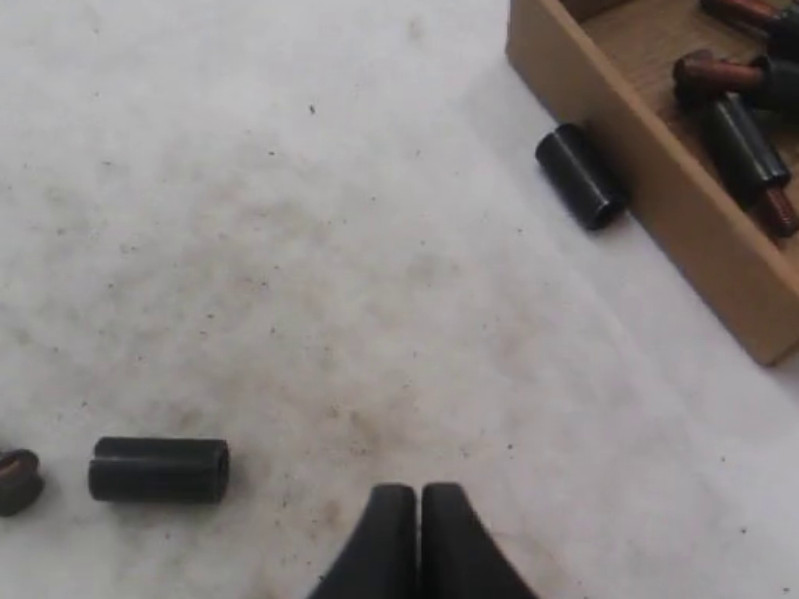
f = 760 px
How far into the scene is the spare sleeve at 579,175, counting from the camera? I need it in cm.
Looks like 25.2 cm.
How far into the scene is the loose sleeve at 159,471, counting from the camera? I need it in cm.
Looks like 20.5 cm.
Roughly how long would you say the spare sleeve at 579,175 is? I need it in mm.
I'd say 36 mm.
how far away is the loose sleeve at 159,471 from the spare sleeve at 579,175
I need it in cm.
approx 15.8 cm
